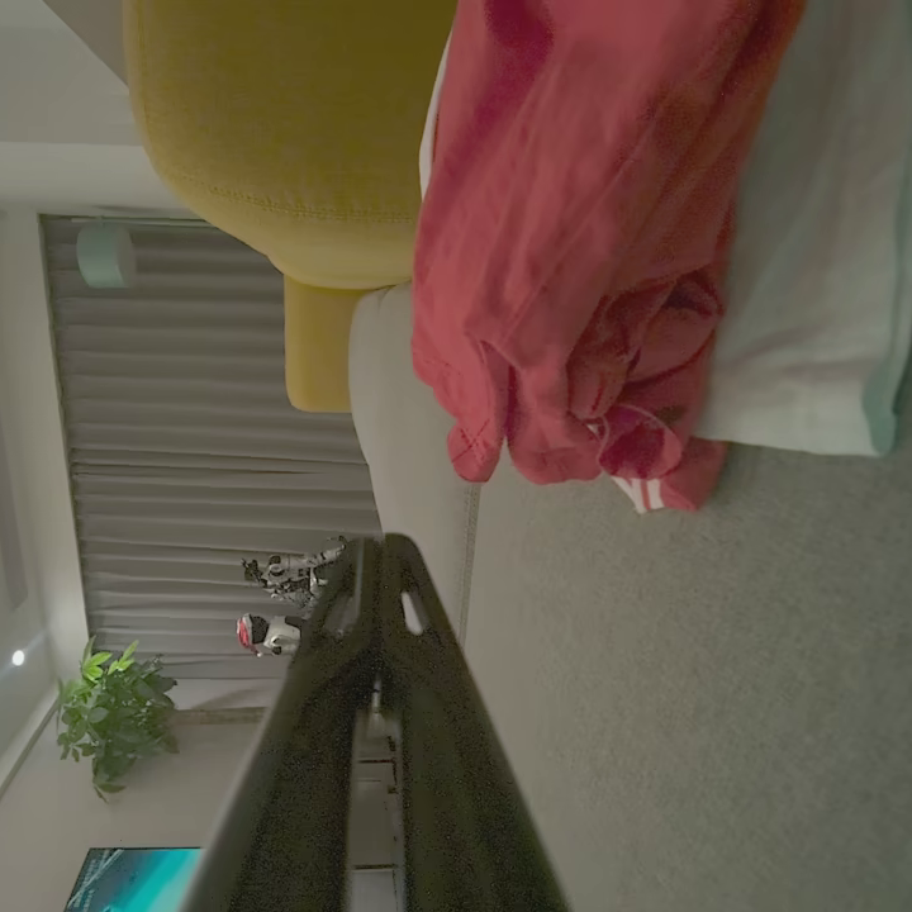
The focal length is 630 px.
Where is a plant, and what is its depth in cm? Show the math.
Location: (115, 711)
Edge pixels: (60, 747), (163, 674)
Size in the image = √((163 - 60)² + (747 - 674)²) = 126 px
Physical size ≈ 69.7 cm
Depth = focal length · physical size / size in the image = 630 · 69.7 / 126 = 348.5 cm
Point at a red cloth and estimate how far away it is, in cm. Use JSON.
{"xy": [601, 90], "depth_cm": 12.8}
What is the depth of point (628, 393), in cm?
17.8
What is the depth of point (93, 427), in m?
3.91
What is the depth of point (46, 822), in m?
3.25
